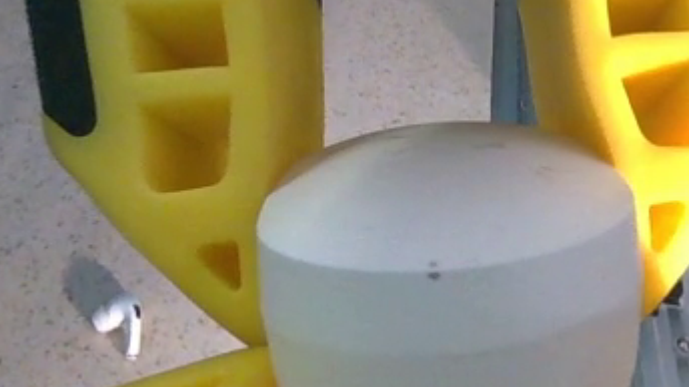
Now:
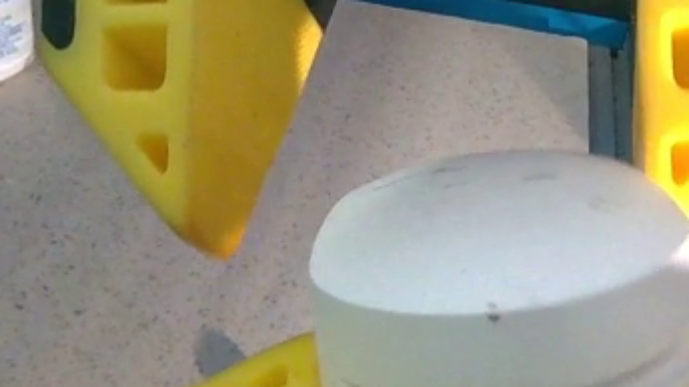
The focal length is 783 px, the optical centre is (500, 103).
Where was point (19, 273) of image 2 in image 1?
out of view
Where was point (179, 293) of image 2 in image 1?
[47, 218]
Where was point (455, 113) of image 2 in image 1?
[356, 45]
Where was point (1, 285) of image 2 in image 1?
out of view
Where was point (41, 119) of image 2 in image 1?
out of view
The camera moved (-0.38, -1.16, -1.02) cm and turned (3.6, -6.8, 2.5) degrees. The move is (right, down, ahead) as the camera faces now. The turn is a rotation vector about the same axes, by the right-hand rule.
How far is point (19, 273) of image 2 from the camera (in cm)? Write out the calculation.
In image 1: out of view, so can't triangulate
Depth ≈ 44.2 cm
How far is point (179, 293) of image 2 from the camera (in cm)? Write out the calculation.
In image 1: (47, 218)
Lens distortion: small
With the camera's turn undone = (47, 218) rotated by (-3.6, 6.8, -2.5) degrees = (165, 277)
Disparity in y = 277 - 293 = -16 px
Pixels from centre = 277 - 103 = 174 px
Depth = (focal length × move down - pixels from centre × move ahead) / disparity = (783 × (-1.16) - 174 × (-1.02)) / (-16) = (-908.28 - (-177.48)) / (-16) = -730.8 / (-16) = 45.7 cm
